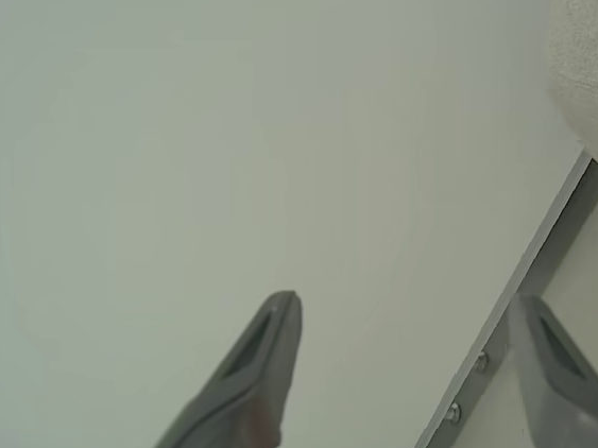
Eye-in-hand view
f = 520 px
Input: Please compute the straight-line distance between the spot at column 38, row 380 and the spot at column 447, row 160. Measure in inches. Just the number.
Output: 24.8
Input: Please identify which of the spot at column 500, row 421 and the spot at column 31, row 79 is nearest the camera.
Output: spot at column 31, row 79
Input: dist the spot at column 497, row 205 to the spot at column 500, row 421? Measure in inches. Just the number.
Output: 13.9
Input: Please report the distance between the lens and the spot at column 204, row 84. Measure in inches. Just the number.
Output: 25.1
